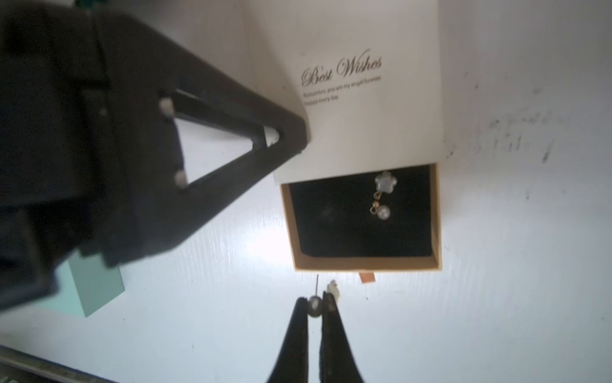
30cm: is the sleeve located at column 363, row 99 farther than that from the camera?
Nope.

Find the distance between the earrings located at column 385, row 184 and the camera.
~13cm.

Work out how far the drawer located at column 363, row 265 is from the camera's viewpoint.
~14cm.

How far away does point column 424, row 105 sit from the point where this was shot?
~10cm.

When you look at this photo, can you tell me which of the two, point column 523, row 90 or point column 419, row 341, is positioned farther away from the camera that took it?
Point column 419, row 341.

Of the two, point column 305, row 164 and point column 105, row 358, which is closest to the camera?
Point column 305, row 164.

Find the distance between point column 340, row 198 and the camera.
~14cm.

